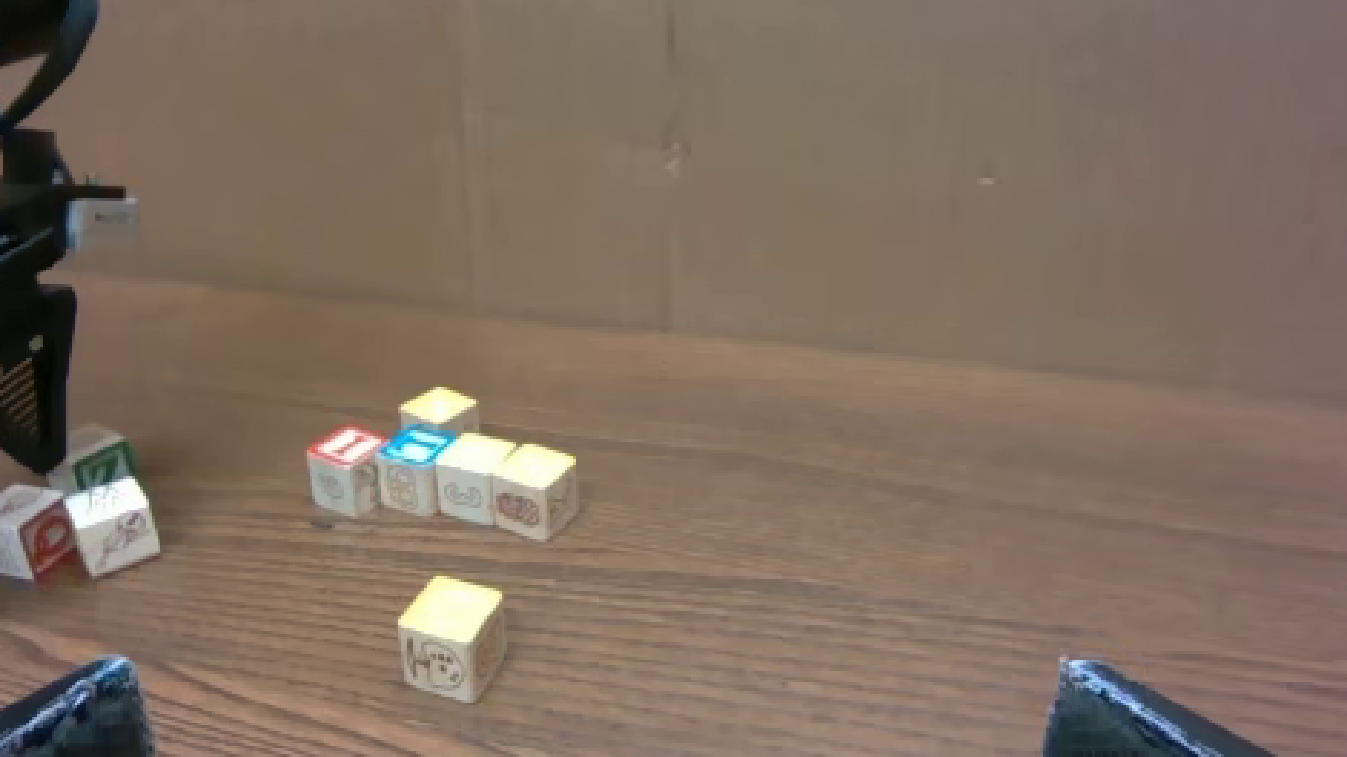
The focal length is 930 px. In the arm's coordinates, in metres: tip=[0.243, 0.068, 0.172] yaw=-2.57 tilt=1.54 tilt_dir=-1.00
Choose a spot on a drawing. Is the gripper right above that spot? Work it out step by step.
Drawing: pixel (437, 669)
Where the gripper would land: below the picture
Error right in the picture: about -0.062 m
Error up in the picture: about 0.188 m
Picture right, in the arm's axes = (cos(yaw), sin(yaw)) = (cos(-2.57), sin(-2.57)) = (-0.841, -0.541)
Picture up, in the arm's axes = (-sin(yaw), cos(yaw)) = (0.541, -0.841)
Move = error right * picture right + error up * picture up = -0.062 * (-0.841, -0.541) + 0.188 * (0.541, -0.841) = (0.154, -0.125) m
New position = tip + move = (0.243, 0.068) + (0.154, -0.125) = (0.397, -0.057) m
Distance to move = sqrt(0.154^2 + (-0.125)^2) = 0.198 m
Lined up (within 0.02 m)? 0.198 >= 0.02, so no
